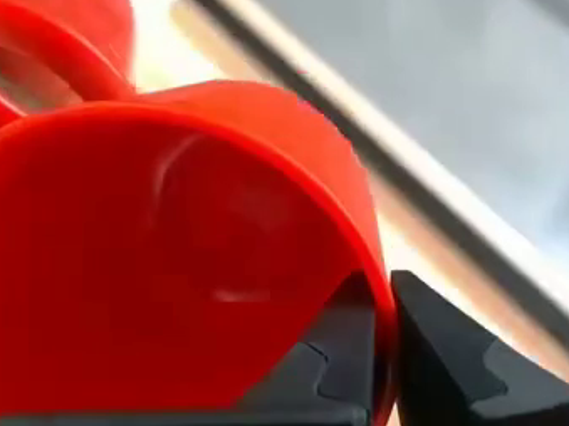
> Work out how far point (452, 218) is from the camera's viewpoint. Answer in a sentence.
The estimated depth of point (452, 218) from the camera is 43.7 cm.
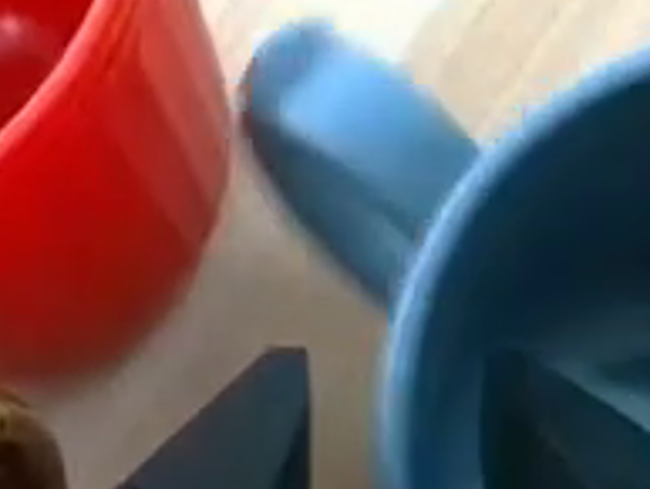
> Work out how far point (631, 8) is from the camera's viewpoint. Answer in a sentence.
The estimated depth of point (631, 8) from the camera is 22.4 cm.
